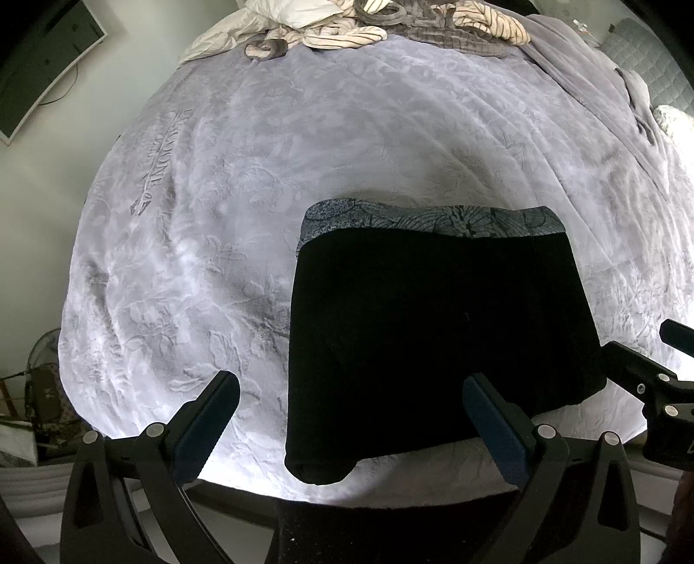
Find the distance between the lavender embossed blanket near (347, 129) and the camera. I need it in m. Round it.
It's 0.28 meters away.

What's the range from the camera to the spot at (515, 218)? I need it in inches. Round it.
Approximately 9 inches.

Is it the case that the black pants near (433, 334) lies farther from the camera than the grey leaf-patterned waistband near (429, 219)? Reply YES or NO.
NO.

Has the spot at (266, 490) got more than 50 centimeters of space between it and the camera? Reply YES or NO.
NO.

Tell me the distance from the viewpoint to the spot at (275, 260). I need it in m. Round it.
That's 0.25 meters.

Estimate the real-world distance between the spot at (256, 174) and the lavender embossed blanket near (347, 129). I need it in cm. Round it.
Somewhere around 12 centimeters.

